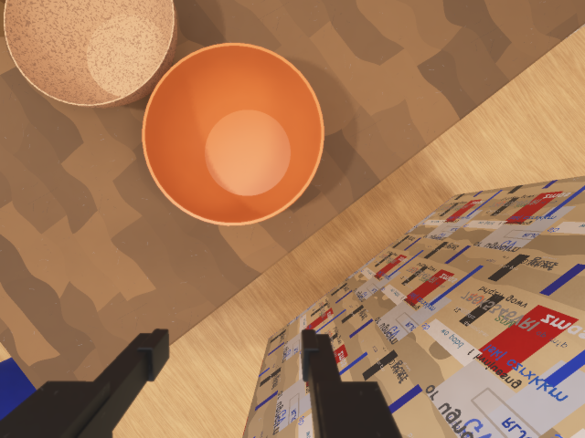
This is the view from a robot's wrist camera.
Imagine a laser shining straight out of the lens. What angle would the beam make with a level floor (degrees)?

88

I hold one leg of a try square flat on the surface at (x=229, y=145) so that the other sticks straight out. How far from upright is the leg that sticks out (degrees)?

0

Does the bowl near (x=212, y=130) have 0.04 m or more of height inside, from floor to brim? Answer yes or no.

yes

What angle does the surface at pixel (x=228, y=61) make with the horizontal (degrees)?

83

